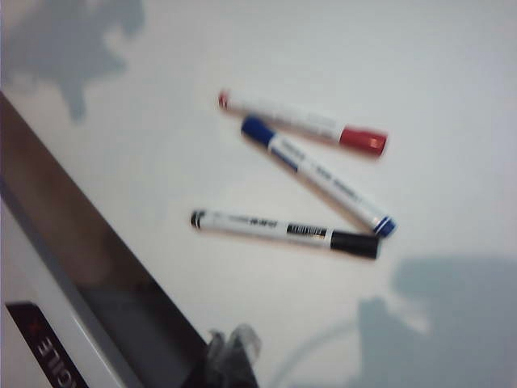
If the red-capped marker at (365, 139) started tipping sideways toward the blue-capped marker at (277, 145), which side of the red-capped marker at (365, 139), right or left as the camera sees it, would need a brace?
Left
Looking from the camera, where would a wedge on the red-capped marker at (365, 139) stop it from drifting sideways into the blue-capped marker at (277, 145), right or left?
Left
